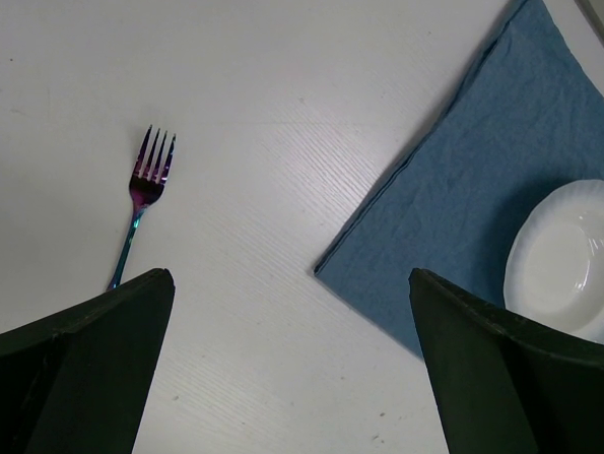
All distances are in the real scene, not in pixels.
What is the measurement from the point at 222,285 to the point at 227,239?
4.3cm

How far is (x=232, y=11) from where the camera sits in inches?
13.05

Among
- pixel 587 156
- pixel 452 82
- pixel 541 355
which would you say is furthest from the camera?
pixel 587 156

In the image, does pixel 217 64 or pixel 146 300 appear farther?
pixel 217 64

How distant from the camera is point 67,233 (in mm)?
317

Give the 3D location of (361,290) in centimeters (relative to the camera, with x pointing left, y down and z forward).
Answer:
(-6.0, 6.4, 39.8)

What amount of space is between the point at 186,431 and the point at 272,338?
11.6 cm

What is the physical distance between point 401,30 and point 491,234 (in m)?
0.23

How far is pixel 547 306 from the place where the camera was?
46.3cm

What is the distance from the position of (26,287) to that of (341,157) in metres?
0.29

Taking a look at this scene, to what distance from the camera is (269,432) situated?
1.285 feet

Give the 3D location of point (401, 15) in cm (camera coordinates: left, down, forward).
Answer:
(-9.4, -20.0, 37.6)

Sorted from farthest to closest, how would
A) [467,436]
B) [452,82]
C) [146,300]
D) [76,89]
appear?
[452,82] → [76,89] → [146,300] → [467,436]

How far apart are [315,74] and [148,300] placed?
28.8 centimetres

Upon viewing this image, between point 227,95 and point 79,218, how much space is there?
15.7cm

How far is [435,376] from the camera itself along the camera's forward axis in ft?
0.40

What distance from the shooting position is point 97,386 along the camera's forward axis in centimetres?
9.6

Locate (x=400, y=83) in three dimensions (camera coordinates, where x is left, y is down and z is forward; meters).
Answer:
(-0.095, -0.139, 0.384)

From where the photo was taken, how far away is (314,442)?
1.340ft

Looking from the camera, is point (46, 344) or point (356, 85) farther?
point (356, 85)

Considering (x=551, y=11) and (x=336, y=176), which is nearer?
(x=336, y=176)

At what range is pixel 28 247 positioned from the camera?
31.0 cm

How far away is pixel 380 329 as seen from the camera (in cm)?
41.4
